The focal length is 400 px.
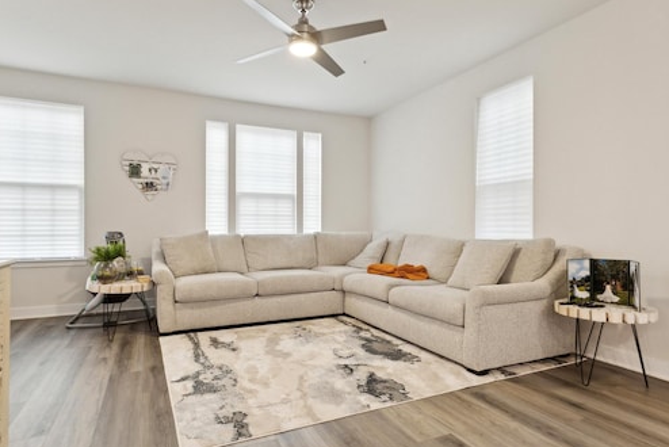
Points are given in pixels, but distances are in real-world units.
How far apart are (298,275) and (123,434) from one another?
2.52m

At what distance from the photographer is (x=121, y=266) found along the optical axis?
3.81 metres

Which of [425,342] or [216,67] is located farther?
[216,67]

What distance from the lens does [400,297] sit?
137 inches

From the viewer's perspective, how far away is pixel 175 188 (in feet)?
16.4

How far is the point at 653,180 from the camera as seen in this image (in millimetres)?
2867

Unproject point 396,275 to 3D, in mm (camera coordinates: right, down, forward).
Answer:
(639, 552, 4138)

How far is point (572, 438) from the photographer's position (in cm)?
193

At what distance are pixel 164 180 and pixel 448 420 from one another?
4.26 m

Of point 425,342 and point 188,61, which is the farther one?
point 188,61

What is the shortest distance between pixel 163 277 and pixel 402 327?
2.27 metres

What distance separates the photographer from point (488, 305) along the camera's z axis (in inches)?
111

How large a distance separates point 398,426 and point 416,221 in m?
3.48

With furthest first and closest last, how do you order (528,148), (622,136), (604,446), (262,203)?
(262,203)
(528,148)
(622,136)
(604,446)

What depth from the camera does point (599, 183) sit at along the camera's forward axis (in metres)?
3.21

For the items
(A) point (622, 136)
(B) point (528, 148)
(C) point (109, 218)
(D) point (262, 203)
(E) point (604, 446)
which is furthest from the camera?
(D) point (262, 203)

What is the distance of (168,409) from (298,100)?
4.26 m

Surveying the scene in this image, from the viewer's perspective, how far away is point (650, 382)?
268 cm

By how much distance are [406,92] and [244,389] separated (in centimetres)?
412

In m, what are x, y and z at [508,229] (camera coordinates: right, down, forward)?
(1.74, 0.07, 4.01)

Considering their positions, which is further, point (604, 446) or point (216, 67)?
point (216, 67)

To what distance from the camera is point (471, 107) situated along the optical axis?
4386 millimetres

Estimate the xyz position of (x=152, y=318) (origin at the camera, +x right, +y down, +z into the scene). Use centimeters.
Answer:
(-200, 105, 424)
